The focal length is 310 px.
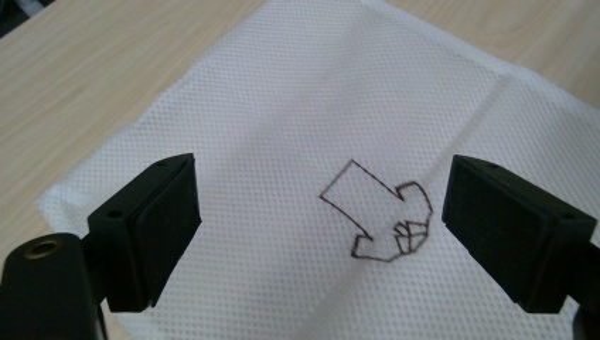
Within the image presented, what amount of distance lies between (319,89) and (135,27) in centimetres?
18.2

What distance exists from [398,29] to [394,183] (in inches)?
5.32

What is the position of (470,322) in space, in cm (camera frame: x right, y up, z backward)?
(9.7, -8.7, -17.4)

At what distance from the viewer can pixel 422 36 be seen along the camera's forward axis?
24.8cm

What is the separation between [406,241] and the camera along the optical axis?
0.631 feet

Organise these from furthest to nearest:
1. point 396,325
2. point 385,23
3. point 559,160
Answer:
point 385,23 → point 559,160 → point 396,325

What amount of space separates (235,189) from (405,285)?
0.410ft

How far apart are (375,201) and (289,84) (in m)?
0.11

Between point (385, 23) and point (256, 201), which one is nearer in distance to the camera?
point (256, 201)

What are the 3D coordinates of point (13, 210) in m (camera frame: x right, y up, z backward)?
(-0.207, -0.029, -0.220)

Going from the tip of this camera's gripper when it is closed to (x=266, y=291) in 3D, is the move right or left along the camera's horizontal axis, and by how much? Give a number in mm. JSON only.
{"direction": "left", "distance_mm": 30}

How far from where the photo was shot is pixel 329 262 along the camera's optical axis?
192mm

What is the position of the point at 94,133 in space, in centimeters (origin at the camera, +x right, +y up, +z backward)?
(-16.1, 2.9, -23.9)

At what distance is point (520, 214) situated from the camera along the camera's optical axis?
74 mm

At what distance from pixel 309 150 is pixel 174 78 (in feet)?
0.43

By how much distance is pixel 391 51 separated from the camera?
9.65 inches

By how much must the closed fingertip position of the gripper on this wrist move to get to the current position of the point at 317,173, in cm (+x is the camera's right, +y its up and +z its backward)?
(0.2, 0.0, -10.1)

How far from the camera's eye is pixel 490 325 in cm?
17.3

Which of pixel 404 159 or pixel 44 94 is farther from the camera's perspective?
pixel 44 94

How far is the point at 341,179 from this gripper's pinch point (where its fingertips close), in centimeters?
10.0

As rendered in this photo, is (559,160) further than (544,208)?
Yes

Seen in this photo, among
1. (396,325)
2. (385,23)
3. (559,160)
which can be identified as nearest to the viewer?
(396,325)

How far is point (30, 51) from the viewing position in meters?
0.28

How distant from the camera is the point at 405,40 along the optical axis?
0.25 metres

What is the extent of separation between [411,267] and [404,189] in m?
0.05

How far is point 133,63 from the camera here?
0.26 m

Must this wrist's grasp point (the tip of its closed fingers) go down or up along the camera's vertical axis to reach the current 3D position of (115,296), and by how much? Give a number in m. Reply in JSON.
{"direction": "down", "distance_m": 0.028}
